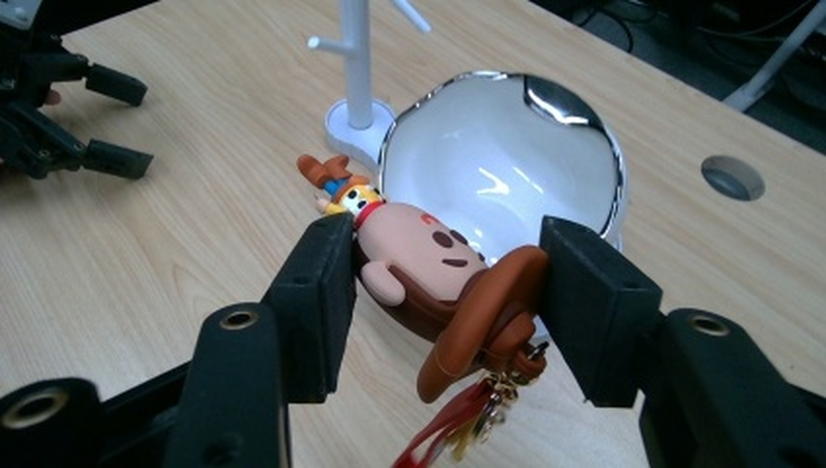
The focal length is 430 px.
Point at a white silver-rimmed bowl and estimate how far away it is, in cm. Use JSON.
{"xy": [499, 155], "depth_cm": 27.6}
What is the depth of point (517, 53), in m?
0.43
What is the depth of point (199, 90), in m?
0.39
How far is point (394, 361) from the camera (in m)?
0.26
